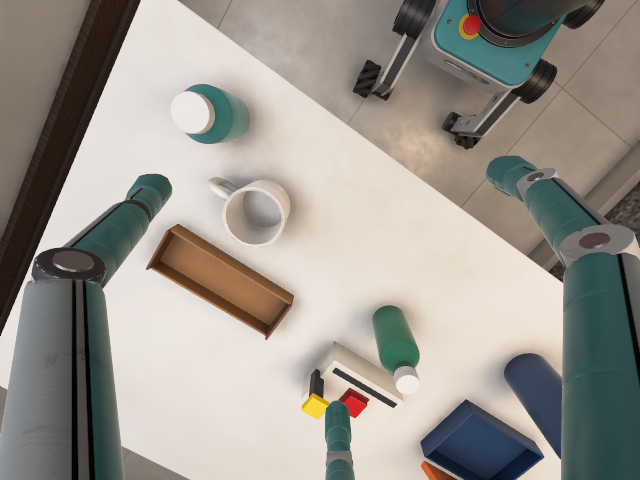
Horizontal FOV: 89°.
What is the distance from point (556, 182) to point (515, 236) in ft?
4.14

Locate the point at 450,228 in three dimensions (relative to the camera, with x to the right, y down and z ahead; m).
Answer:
(0.183, -0.016, 0.460)

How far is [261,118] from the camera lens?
1.389 feet

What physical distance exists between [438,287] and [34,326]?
0.49 metres

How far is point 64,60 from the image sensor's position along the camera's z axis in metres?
0.81

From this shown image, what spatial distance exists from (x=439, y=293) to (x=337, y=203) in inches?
8.12

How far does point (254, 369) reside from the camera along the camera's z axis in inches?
21.60

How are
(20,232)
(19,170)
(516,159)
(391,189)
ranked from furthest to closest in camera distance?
(20,232) → (19,170) → (391,189) → (516,159)

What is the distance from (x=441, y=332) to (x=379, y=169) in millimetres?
274

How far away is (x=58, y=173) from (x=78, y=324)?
1.22 m

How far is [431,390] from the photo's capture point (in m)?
0.55

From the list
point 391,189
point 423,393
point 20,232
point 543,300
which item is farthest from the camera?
point 20,232

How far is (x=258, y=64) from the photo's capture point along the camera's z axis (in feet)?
1.32

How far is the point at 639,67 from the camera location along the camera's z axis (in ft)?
3.33

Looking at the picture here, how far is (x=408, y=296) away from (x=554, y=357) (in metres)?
0.26

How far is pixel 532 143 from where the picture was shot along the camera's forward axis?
1097mm

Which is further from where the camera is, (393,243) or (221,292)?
(221,292)

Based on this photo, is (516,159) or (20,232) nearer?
(516,159)

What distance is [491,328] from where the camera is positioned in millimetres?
508

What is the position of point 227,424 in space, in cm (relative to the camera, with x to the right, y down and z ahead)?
(-16.6, 33.1, 58.9)

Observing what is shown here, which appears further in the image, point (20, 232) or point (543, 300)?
point (20, 232)

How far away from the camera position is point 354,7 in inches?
39.13

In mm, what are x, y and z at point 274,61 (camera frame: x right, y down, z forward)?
(-145, -570, 1048)
